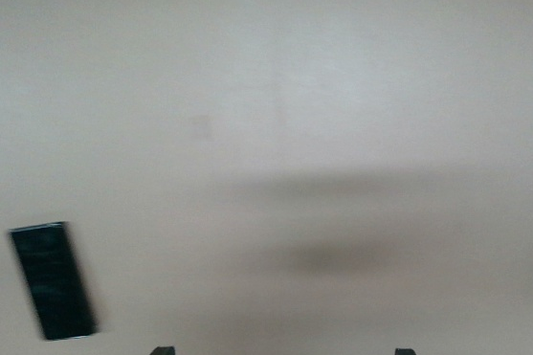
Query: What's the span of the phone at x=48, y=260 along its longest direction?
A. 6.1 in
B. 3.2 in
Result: A
